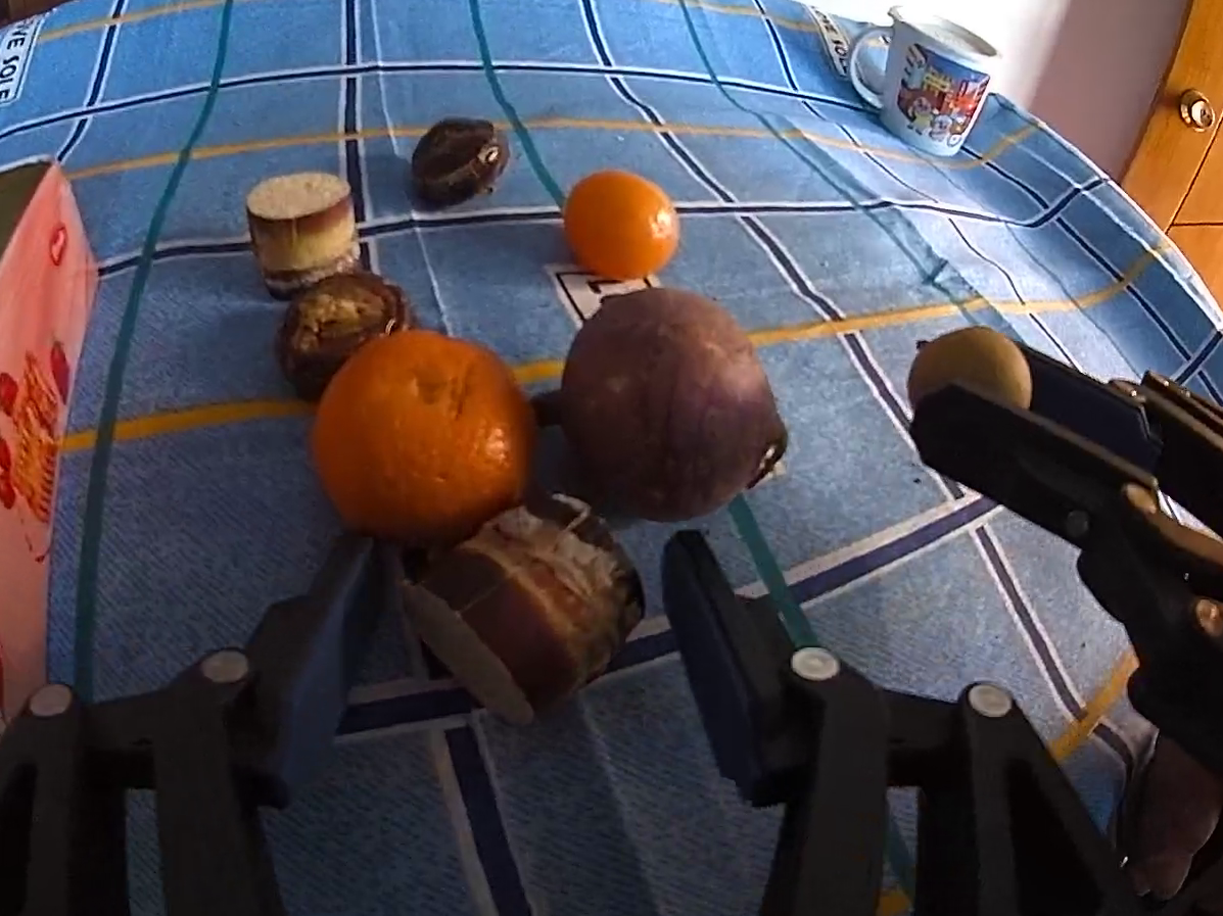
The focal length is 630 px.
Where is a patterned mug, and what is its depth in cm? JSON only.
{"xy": [928, 95], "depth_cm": 35.1}
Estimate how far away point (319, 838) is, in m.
0.085
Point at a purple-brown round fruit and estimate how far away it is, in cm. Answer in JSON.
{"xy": [667, 413], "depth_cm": 11.2}
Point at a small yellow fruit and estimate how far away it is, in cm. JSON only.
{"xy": [979, 357], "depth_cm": 9.7}
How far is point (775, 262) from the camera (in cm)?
22.5
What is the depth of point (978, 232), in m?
0.291
